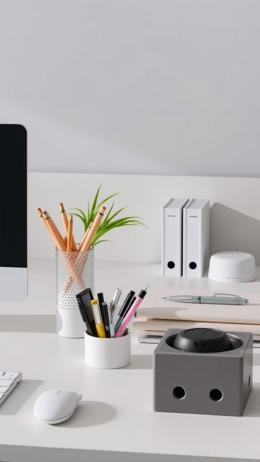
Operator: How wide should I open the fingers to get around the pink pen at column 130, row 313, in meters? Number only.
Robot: 0.01
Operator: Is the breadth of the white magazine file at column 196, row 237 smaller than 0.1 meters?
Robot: yes
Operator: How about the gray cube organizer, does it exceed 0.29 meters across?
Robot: no
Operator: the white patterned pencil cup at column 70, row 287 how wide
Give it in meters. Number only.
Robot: 0.06
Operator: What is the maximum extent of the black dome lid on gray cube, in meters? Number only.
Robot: 0.10
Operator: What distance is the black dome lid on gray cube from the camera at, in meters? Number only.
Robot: 1.41
